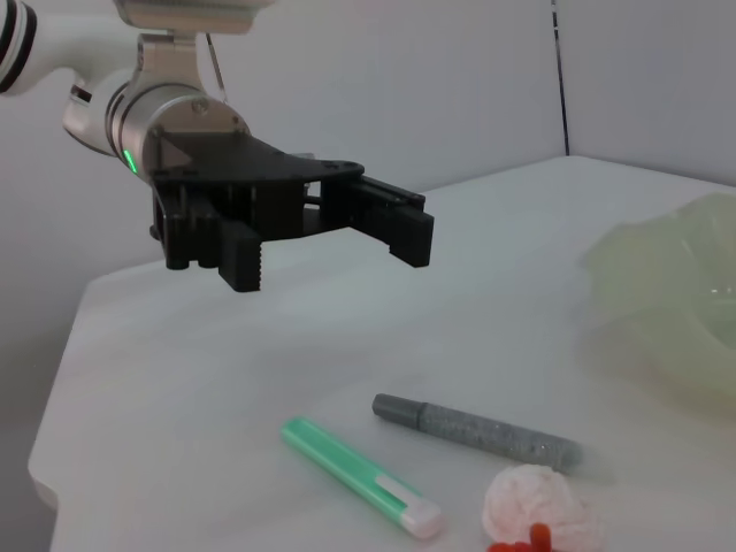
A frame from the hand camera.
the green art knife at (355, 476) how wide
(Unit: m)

0.015 m.

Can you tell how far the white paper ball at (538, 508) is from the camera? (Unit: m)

0.281 m.

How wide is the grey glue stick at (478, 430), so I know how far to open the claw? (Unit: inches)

0.6 in.

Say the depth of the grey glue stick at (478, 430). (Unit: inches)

13.1 in.

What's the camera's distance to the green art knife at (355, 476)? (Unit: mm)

318 mm.

